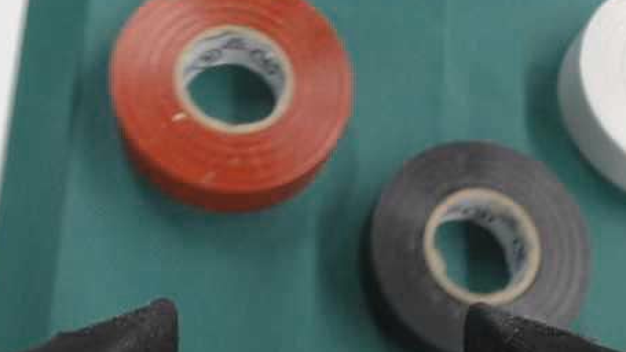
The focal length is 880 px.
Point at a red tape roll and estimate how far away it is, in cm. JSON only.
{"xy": [224, 18], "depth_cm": 27.3}
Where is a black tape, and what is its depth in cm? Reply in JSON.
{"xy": [447, 169], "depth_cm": 27.2}
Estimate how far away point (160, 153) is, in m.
0.258
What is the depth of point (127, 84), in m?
0.262
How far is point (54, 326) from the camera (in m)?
0.257
